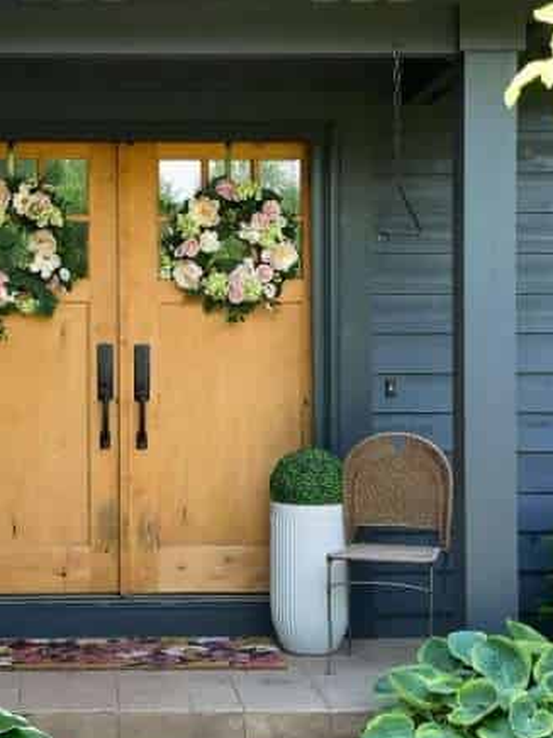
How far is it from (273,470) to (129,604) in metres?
0.80

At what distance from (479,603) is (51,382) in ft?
6.50

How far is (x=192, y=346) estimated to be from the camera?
592cm

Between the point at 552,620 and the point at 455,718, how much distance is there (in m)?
1.54

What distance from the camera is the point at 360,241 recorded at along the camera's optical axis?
19.3 feet

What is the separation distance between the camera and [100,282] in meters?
5.86

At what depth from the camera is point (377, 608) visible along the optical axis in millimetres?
5859

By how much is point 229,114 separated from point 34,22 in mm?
1259

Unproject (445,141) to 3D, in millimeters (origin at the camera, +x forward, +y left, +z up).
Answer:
(5970, -673, 915)

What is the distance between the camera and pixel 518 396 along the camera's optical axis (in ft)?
19.3

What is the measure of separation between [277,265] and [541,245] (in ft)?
3.47

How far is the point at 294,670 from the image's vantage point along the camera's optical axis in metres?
5.30

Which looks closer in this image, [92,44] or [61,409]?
[92,44]

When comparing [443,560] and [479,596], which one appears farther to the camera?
[443,560]

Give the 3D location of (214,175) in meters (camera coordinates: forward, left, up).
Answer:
(5.94, 0.25, 0.79)

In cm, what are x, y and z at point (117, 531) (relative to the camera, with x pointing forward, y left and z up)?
(587, 64, -66)

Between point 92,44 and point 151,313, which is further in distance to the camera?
point 151,313

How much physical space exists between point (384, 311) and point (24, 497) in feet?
5.34

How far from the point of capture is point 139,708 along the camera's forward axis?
4743 millimetres

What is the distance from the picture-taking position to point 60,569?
583 cm

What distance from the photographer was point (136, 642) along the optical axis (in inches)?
225
